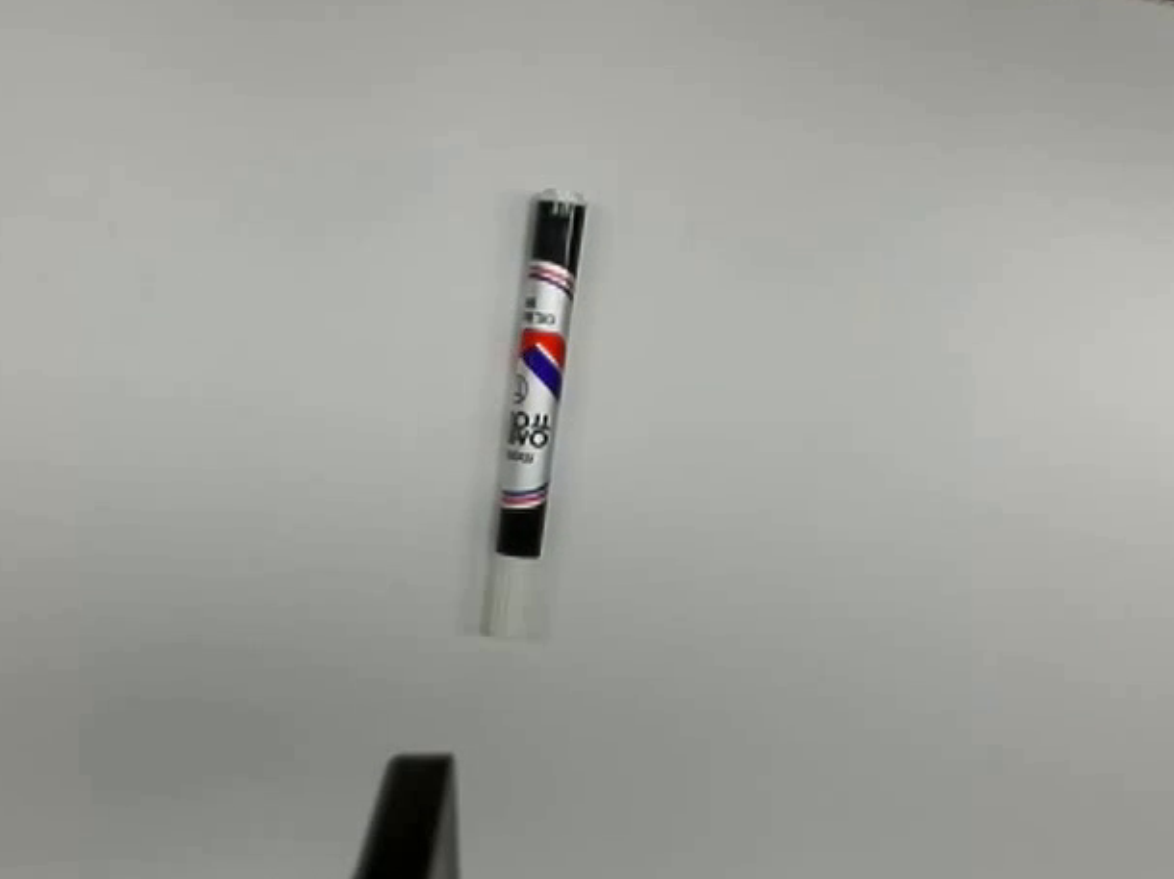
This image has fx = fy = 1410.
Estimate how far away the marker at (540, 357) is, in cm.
47.0
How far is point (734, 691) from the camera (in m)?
0.515
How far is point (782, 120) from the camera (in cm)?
47.3
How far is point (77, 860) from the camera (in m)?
0.472
